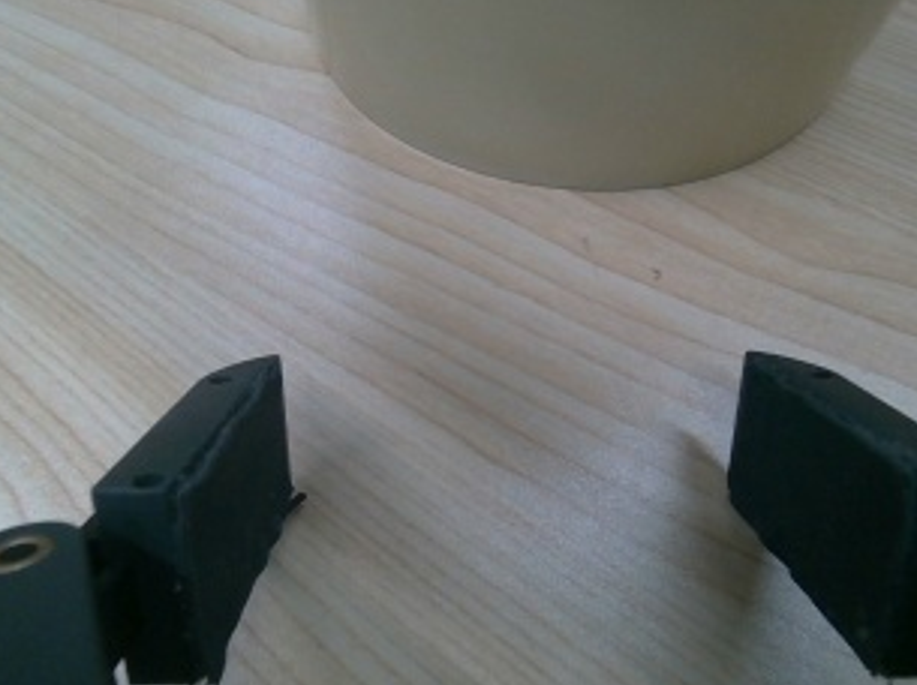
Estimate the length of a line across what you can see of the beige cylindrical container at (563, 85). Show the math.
Physical size ≈ 10.4 cm
Edge pixels: (344, 88), (834, 88)
Size in pixels = 834 − 344 = 490 px
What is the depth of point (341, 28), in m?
0.134
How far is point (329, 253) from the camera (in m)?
0.128
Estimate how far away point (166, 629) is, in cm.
6.0
